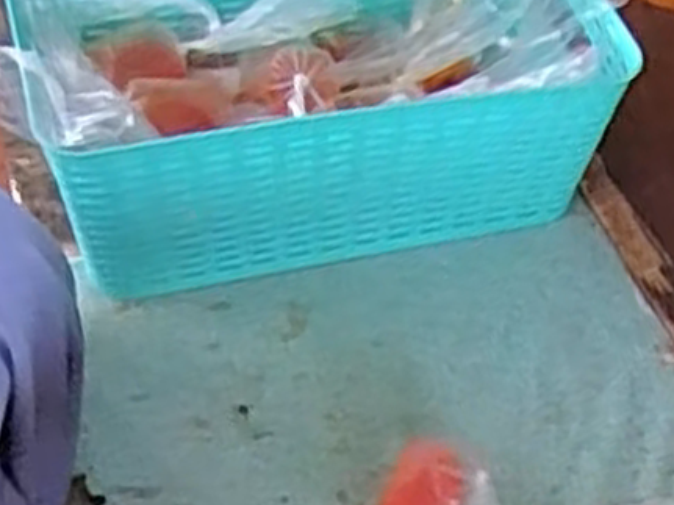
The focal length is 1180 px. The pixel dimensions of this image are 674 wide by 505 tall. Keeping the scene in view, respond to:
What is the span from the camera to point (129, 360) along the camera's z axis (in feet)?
1.852

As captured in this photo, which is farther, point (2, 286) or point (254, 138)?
point (254, 138)

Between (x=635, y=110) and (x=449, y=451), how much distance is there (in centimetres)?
27.1

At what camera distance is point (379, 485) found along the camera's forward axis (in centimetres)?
51.9

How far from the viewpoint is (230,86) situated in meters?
0.620

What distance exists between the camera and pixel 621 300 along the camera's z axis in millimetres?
594

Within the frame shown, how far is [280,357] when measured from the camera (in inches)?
22.35

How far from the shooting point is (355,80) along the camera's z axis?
0.626m

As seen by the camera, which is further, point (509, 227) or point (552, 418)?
point (509, 227)

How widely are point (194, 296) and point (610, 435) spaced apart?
8.41 inches

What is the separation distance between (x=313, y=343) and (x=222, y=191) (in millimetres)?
88

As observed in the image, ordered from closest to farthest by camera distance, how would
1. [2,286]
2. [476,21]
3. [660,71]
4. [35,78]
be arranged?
[2,286]
[35,78]
[476,21]
[660,71]

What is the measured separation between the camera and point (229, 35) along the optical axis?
0.615 metres

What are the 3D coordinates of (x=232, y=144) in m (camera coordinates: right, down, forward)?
(-0.045, -0.047, 0.518)

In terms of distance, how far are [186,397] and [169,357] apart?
0.083ft

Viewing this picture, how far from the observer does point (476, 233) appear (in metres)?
0.621

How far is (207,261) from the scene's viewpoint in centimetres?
58.2

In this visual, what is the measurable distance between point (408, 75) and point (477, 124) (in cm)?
8.7

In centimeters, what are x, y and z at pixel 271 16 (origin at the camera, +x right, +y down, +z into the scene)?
(-3.3, -11.9, 59.9)

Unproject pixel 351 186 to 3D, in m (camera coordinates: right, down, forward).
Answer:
(0.007, -0.031, 0.563)

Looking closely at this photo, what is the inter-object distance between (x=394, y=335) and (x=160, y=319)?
11.5cm

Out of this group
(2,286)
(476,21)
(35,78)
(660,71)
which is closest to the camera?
(2,286)

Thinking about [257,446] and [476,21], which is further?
[476,21]
